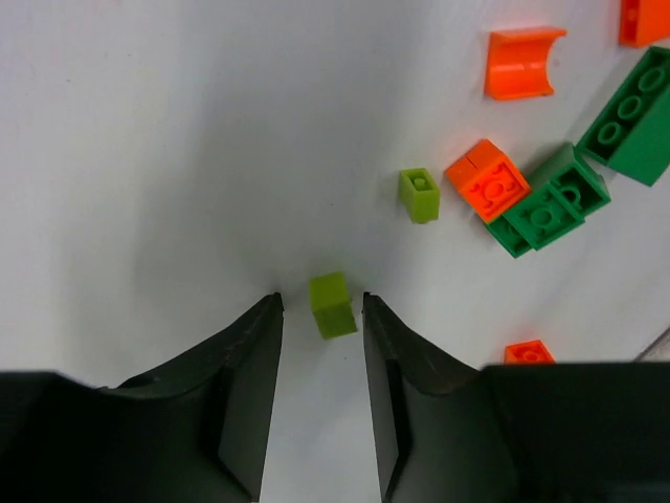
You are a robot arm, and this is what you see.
nearer to lens (the point at 0,261 / the point at 139,23): The point at 139,23
the point at 233,61 distance from the point at 437,306: 111 mm
camera depth of the point at 233,61: 103 mm
the point at 446,157 depth value: 125 mm
direct distance the point at 0,261–the point at 139,23: 88 mm
distance between the point at 181,311 and the point at 446,157: 105 mm
